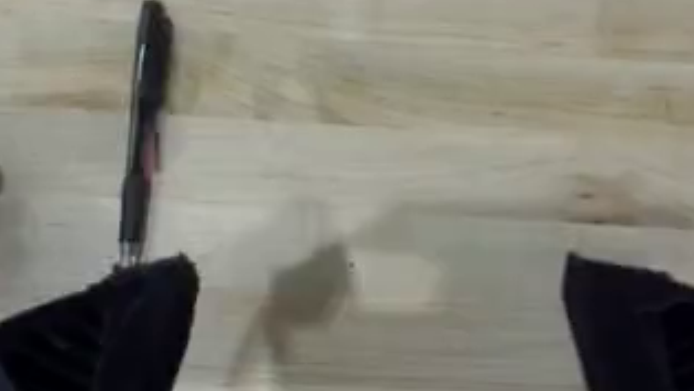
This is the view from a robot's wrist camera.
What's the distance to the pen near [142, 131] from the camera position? ~42.2 cm
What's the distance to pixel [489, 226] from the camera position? ~42.6 cm
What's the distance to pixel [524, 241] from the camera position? ~42.6 cm
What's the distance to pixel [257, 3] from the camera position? ~43.6 cm
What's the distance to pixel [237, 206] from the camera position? ~42.5 cm
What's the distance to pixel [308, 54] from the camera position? ~43.4 cm
